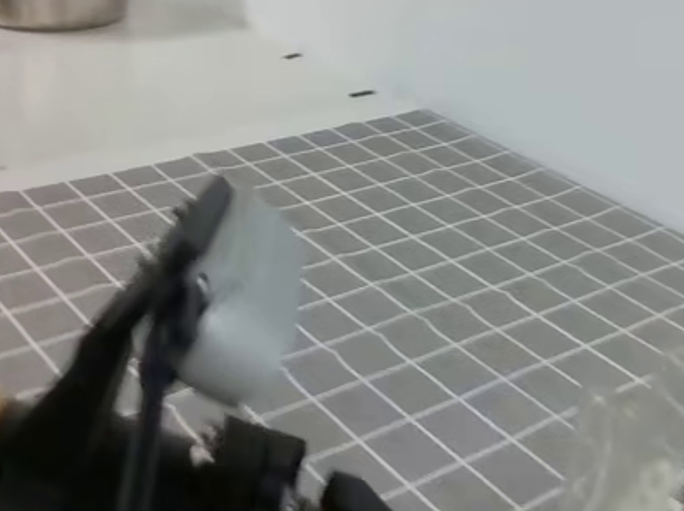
Operator: From the camera, how far is the surface at 433,47? No need to be exact. Reply in plain English.
Robot: Judging by eye, the surface at 433,47 is 109cm from the camera.
Operator: Guess how far the surface at 497,252 is from the lens. No need to be exact. Reply in plain English.
Robot: The estimated depth of the surface at 497,252 from the camera is 84cm.
Operator: Distance between the surface at 64,24 and the surface at 619,320 please
No need to be exact. Reply in plain English.
Robot: The actual distance between the surface at 64,24 and the surface at 619,320 is close to 86cm.
Operator: How far back from the lens is the surface at 497,197? No need to be exact. Reply in plain English.
Robot: The range from the camera to the surface at 497,197 is 93cm.
Operator: How far from the surface at 497,252 is the surface at 497,197? No need to be exact. Reply in plain English.
Robot: The actual distance between the surface at 497,197 and the surface at 497,252 is close to 11cm.
